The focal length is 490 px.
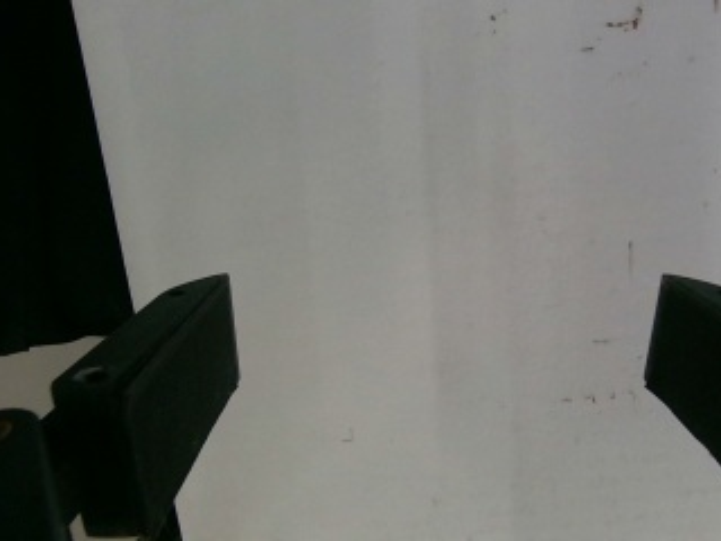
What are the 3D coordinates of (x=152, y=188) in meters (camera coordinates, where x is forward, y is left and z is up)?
(0.240, 0.098, 0.039)

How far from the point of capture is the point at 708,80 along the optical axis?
0.621 feet

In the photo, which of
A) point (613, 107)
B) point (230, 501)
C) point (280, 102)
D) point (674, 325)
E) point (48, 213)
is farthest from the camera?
point (48, 213)

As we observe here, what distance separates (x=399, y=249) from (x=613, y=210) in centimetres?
9.5

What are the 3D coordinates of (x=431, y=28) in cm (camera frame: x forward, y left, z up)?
(20.5, -3.0, 10.3)

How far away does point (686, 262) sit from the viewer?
20.2 centimetres

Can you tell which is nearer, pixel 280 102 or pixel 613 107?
pixel 613 107

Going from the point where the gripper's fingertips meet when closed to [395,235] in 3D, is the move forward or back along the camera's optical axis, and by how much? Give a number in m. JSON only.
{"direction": "forward", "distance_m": 0.111}

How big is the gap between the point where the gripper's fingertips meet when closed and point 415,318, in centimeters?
11.7

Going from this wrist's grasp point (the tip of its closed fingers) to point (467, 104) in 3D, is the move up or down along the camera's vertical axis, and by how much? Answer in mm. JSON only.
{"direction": "up", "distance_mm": 78}

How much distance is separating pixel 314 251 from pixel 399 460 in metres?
0.11

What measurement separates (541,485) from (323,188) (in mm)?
175

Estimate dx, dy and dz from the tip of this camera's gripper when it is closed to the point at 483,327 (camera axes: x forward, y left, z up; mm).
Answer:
(111, -40, -20)

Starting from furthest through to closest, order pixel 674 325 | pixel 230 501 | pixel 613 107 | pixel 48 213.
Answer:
pixel 48 213
pixel 230 501
pixel 613 107
pixel 674 325

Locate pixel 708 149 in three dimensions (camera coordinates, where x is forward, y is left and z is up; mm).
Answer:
(193, -146, 51)

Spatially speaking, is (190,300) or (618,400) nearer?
(190,300)

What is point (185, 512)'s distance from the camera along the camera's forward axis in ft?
0.87

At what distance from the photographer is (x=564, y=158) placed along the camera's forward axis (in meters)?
0.20

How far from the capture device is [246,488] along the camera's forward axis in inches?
10.12

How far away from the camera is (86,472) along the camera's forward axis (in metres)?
0.07

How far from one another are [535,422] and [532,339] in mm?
41

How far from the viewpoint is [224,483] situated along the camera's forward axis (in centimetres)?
25.9

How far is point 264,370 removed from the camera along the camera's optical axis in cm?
24.5

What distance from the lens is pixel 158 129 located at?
23.4cm

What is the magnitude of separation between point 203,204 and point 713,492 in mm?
274

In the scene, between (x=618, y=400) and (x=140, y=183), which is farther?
(x=140, y=183)

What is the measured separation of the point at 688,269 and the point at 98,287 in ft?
1.27
